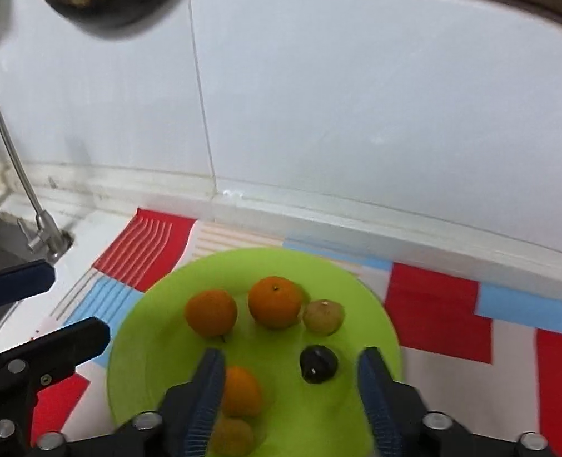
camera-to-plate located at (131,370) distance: 0.22 meters
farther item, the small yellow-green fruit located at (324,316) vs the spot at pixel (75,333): the small yellow-green fruit located at (324,316)
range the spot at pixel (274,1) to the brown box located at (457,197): brown box not found
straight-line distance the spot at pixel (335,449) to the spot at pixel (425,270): 0.18 meters
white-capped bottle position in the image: no white-capped bottle in view
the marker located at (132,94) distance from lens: no marker in view
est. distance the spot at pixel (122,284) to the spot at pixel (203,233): 0.10 meters
